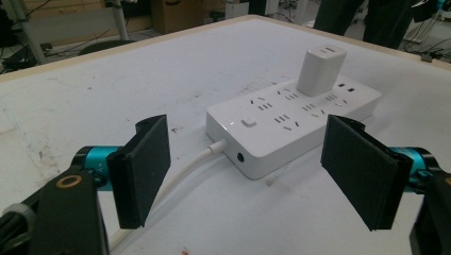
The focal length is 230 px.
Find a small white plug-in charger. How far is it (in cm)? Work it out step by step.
Pixel: (324, 57)
Edge pixels: (311, 95), (329, 44)
Size in the image = sqrt((329 - 311)**2 + (95 - 44)**2) = 54 px
True size ~ 6.2 cm
Depth = focal length * true size / size in the image = 230 * 6.2 / 54 = 26.4 cm
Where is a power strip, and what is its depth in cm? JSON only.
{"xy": [269, 122], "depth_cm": 23.0}
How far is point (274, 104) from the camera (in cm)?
25.7
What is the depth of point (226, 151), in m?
0.226
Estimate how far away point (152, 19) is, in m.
2.567
